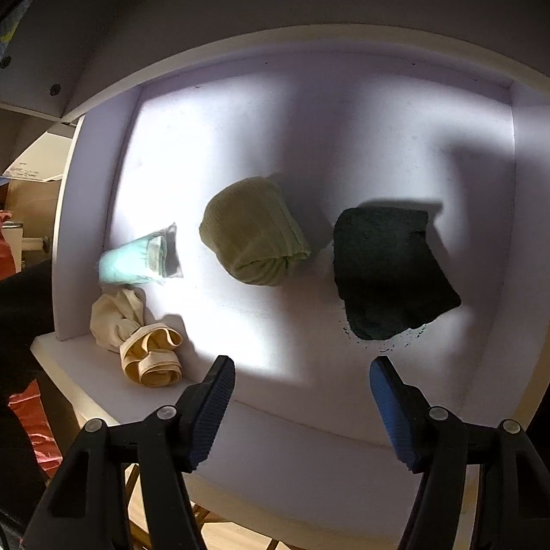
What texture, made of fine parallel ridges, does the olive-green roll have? Ribbed
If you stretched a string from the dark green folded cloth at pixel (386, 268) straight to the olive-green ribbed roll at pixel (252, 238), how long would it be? That's roughly 7.8 centimeters.
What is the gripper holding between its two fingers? Nothing; it is open and empty
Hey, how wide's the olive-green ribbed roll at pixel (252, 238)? Around 5.3 centimeters across.
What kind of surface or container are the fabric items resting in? They are lying in a shallow, pale, open drawer or box with raised sides.
